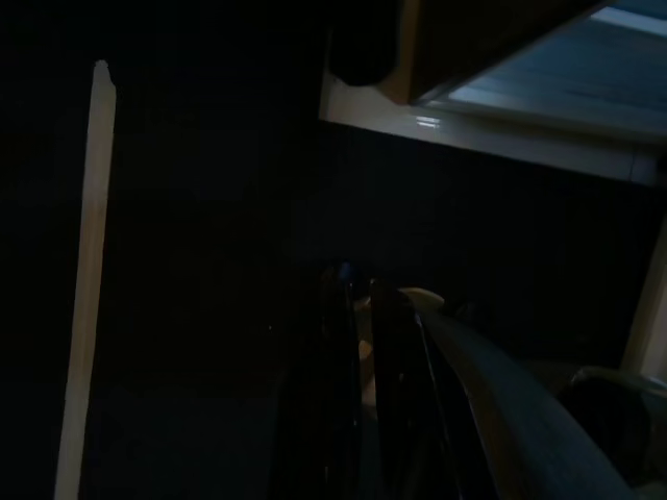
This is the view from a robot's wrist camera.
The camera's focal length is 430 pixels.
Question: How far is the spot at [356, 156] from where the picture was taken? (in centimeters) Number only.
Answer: 59.6

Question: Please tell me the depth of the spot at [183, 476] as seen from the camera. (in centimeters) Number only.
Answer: 60.1

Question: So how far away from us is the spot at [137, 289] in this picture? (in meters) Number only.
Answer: 0.558

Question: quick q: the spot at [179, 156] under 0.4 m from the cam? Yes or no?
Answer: no

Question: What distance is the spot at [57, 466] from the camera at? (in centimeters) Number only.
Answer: 55.8

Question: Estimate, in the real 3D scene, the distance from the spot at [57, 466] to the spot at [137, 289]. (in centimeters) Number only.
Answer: 25.7

